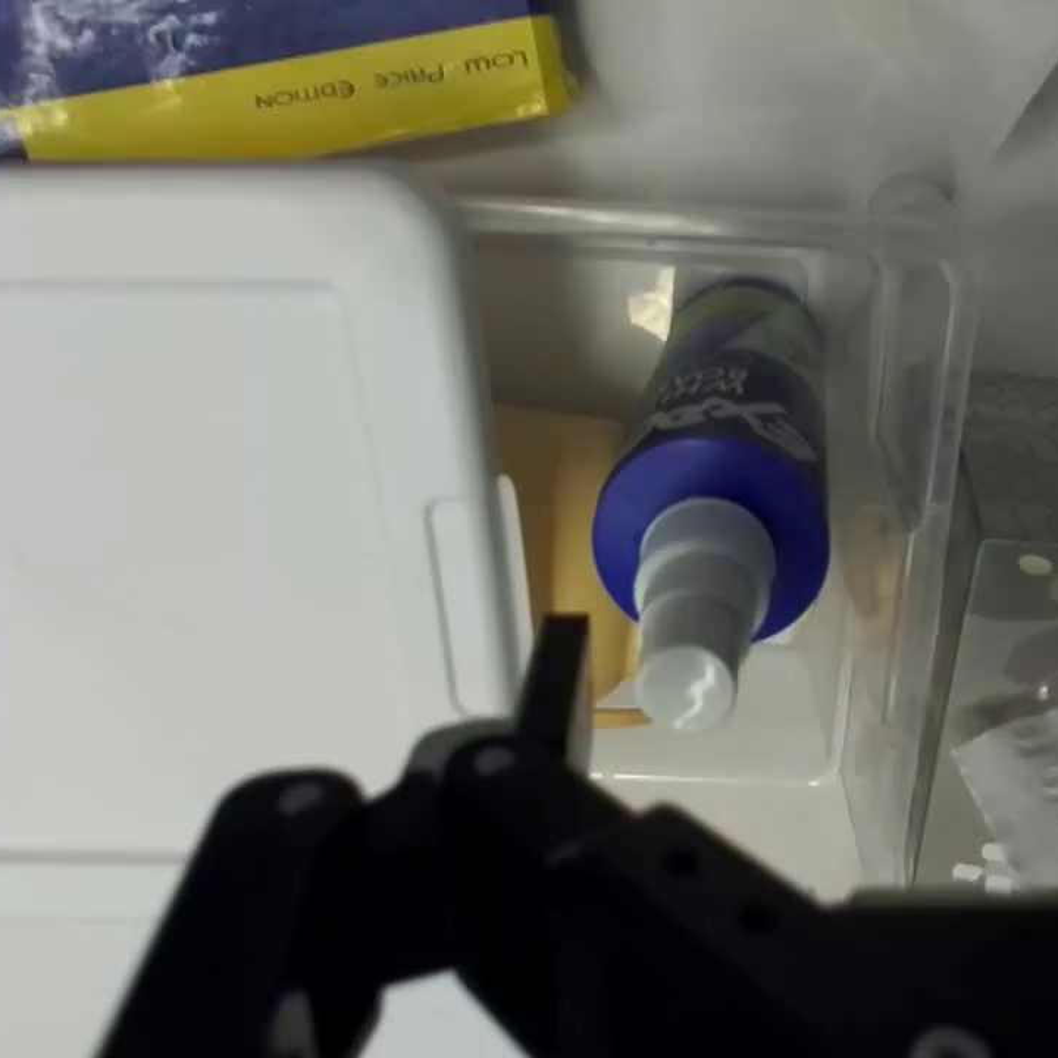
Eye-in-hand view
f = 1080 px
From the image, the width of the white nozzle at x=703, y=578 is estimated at 2.3 centimeters.
